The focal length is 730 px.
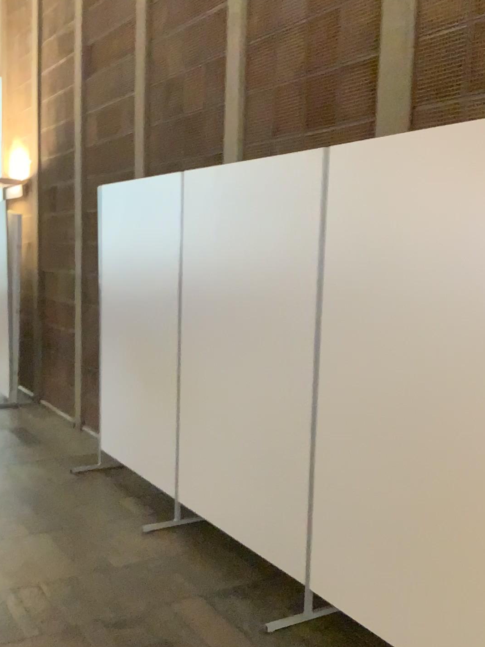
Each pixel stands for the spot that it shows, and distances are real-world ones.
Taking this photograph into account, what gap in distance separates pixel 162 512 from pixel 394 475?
1.95m

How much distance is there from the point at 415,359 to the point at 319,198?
2.62ft

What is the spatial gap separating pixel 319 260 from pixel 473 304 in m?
0.80

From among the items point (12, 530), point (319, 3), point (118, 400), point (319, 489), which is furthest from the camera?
point (118, 400)

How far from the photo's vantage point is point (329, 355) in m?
2.86

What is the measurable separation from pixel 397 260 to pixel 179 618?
170cm

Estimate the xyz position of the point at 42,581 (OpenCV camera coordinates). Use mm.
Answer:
(-901, 1162, 3291)

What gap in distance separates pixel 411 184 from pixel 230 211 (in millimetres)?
1197

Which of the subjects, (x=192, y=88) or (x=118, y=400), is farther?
(x=118, y=400)

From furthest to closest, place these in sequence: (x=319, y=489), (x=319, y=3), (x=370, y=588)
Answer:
1. (x=319, y=3)
2. (x=319, y=489)
3. (x=370, y=588)

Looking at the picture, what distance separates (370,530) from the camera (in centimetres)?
266

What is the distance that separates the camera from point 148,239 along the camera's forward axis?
4310 millimetres

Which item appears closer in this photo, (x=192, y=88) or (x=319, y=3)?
(x=319, y=3)

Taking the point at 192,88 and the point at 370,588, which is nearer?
the point at 370,588

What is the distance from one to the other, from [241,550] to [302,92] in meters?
2.22

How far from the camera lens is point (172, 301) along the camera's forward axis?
4.02m

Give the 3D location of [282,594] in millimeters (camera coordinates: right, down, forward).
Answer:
(172, 1190, 3165)

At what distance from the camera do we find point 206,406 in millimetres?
3725

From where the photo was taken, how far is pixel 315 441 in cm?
294

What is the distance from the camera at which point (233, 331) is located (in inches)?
136

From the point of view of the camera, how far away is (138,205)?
445 cm

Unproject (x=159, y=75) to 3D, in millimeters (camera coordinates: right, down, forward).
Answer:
(-524, -1558, 4676)

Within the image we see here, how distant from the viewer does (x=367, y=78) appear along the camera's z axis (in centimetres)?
300
